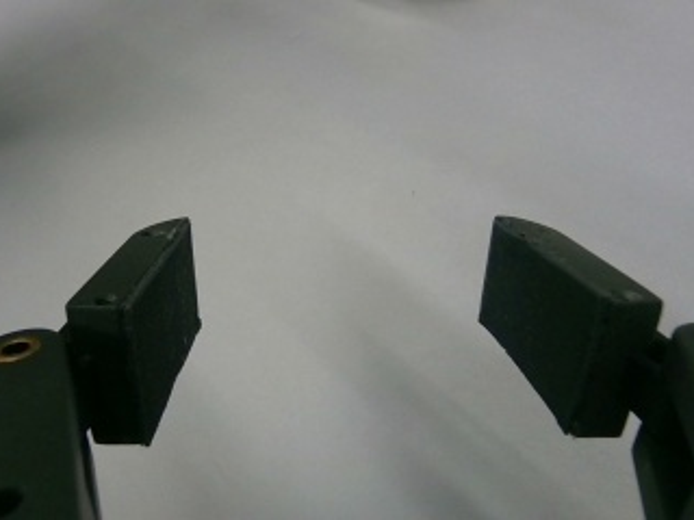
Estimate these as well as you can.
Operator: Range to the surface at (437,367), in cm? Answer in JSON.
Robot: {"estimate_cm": 15.8}
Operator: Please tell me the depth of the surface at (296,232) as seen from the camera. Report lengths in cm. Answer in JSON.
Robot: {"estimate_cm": 19.6}
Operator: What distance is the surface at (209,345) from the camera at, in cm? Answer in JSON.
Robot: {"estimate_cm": 17.5}
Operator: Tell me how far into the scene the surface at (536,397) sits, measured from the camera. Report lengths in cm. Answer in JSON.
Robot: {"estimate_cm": 14.7}
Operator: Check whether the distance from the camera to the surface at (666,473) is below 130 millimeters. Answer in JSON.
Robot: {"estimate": true}
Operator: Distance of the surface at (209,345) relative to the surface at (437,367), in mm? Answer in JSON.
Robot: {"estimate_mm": 84}
